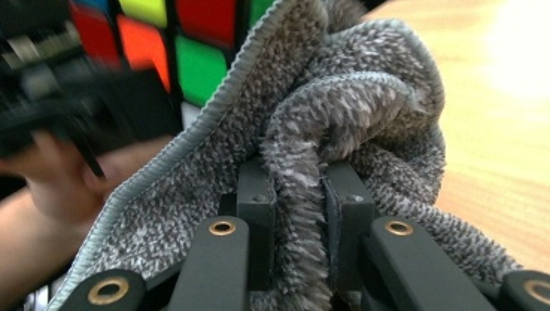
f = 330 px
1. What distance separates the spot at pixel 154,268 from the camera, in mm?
86 millimeters.
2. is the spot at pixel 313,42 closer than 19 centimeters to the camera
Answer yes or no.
Yes.
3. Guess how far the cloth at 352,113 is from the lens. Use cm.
8.8 centimeters.
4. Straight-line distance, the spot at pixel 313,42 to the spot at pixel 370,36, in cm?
1.7 centimeters.
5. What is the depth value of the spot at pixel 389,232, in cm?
7.2 centimeters.
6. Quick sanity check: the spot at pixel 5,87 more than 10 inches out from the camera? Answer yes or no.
No.
